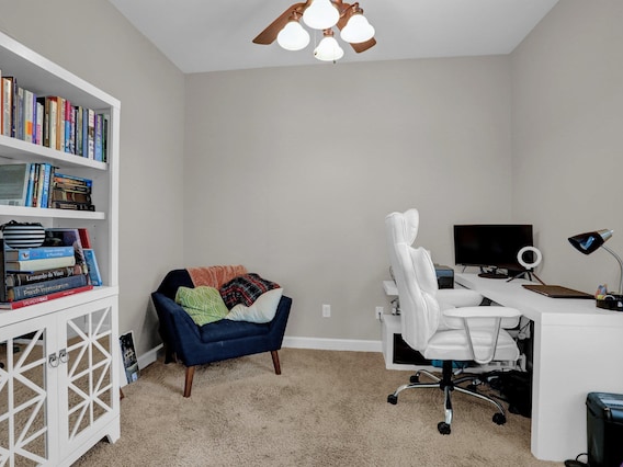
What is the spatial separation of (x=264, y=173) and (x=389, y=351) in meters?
1.95

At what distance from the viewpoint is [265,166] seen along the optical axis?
131 inches

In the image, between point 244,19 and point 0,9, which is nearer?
point 0,9

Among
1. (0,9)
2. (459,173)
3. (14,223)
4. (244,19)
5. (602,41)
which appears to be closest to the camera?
(14,223)

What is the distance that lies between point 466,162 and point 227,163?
88.0 inches

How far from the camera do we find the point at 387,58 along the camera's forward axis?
318cm

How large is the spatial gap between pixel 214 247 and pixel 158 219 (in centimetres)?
62

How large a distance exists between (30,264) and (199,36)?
7.36 feet

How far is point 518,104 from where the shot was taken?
299 cm

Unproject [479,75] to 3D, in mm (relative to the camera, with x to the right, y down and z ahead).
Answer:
(1503, -1421, 3150)

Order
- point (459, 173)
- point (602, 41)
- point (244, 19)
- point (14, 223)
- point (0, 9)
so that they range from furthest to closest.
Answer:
point (459, 173) > point (244, 19) > point (602, 41) > point (0, 9) > point (14, 223)

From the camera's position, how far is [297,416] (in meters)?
2.09

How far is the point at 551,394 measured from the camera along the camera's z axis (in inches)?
68.6

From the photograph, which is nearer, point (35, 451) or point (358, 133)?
point (35, 451)

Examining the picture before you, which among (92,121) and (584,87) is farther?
(584,87)

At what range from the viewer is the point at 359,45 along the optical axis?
2307 millimetres

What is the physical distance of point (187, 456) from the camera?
168 centimetres

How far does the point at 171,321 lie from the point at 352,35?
211 cm

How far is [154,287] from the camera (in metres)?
2.91

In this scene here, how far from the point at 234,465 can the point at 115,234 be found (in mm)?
1308

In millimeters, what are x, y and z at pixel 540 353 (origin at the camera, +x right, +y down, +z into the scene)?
(1127, 594, 1750)

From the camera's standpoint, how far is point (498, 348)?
1.98 m

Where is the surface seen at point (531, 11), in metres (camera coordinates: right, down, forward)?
(1.58, -1.60, 2.54)
